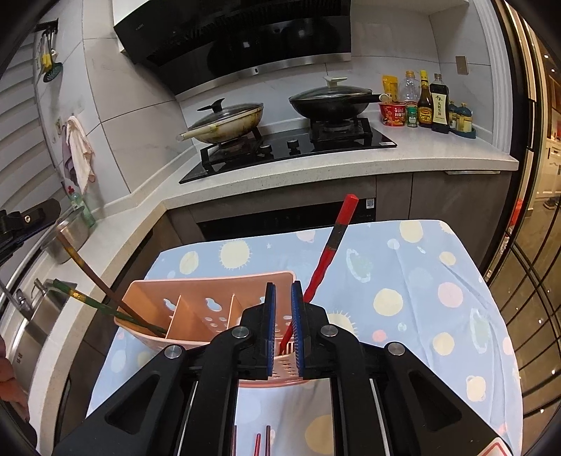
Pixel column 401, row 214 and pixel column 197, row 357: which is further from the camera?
Pixel column 401, row 214, I'd say.

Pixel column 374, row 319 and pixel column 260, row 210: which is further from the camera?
Pixel column 260, row 210, I'd say.

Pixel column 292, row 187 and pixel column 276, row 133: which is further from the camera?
Pixel column 276, row 133, I'd say.

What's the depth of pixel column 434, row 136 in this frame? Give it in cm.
The camera is 63.7 cm from pixel column 434, row 136.

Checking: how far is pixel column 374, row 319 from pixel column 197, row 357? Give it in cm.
Straight line: 25.9 cm.

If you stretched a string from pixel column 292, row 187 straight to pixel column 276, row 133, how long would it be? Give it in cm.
The distance is about 54.6 cm.

